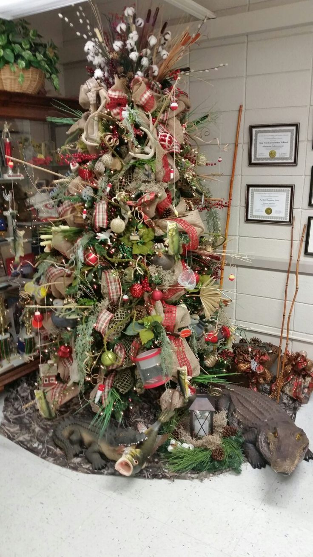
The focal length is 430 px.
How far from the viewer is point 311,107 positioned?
2.56 meters

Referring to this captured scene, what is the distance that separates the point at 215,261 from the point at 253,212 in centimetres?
60

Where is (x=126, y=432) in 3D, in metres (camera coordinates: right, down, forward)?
(-0.15, 0.75, 2.12)

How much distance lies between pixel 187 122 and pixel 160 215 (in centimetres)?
59

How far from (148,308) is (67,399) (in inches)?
29.1

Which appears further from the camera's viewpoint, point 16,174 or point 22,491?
point 16,174

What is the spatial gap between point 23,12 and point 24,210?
111 cm

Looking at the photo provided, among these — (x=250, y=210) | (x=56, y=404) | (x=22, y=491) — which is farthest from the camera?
(x=250, y=210)

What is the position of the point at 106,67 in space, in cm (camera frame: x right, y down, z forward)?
(-25, -104, 214)

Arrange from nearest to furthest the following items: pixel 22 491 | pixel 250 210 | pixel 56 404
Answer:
pixel 22 491
pixel 56 404
pixel 250 210

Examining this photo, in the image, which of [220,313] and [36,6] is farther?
[220,313]

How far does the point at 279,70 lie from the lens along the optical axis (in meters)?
2.61

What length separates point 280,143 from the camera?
2.68m

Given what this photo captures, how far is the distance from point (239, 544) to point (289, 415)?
91 centimetres

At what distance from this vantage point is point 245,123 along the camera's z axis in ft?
9.14

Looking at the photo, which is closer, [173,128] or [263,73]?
[173,128]

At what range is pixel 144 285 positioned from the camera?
207 cm

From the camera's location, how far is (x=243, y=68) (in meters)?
2.72

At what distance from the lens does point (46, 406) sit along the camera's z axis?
2.40m

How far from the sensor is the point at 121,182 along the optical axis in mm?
2117

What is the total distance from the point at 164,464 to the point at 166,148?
1.55m

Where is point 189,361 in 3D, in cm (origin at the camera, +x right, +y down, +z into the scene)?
(17, 42, 221)

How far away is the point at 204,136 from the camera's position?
295 cm
